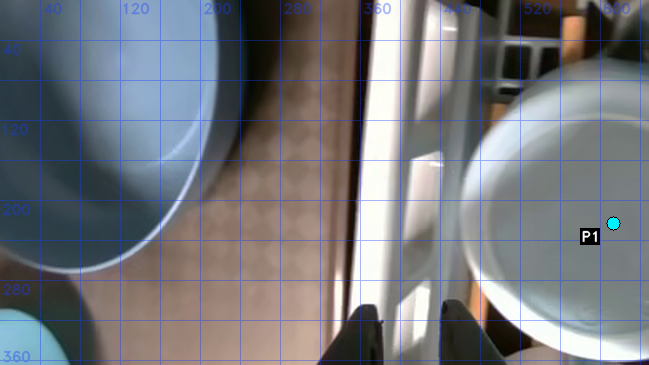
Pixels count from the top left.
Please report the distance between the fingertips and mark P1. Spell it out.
Five centimetres.

